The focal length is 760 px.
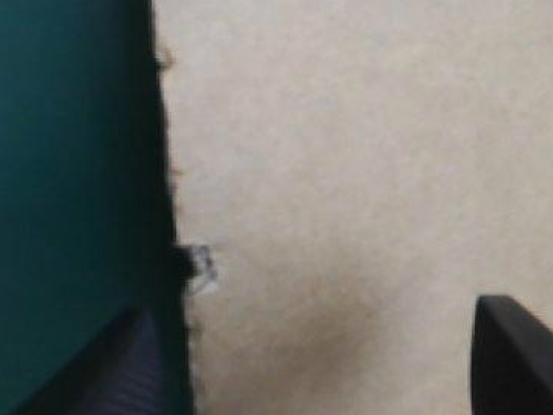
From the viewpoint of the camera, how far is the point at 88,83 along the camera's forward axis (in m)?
0.138

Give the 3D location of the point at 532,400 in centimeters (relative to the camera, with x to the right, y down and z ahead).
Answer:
(3.1, 2.3, 9.2)

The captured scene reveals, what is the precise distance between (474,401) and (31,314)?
0.084 m

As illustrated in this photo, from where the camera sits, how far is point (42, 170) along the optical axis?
14.1 centimetres

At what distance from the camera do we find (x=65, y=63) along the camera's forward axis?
0.444ft

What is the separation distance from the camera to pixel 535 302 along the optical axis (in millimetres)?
175

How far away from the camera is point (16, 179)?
0.462 ft

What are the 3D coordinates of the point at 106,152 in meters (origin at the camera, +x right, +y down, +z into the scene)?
(-0.032, -0.010, 0.142)

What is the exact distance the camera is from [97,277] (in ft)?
0.495

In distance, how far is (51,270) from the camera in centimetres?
14.8

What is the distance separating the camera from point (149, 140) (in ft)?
0.470

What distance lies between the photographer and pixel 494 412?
0.108m

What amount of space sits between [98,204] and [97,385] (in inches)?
2.26

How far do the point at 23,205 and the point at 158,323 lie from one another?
36 mm

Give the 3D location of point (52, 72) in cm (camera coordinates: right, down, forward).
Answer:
(-4.0, -2.4, 13.6)
